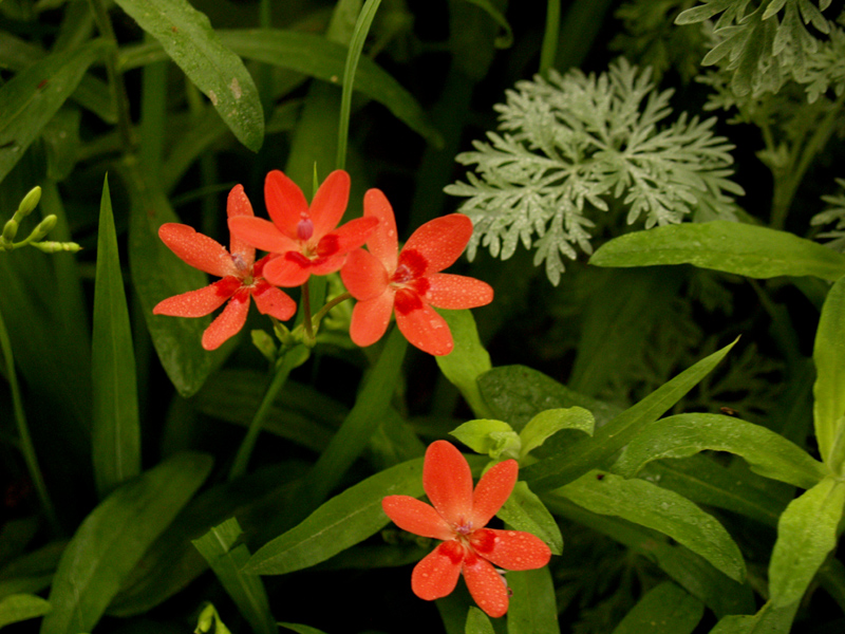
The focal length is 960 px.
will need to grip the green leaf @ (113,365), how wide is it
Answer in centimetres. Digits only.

1.0

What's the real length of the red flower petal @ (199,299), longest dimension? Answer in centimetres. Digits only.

1.8

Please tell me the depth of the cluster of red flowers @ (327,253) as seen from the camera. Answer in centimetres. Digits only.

18.0

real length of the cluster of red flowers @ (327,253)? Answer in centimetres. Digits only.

6.4

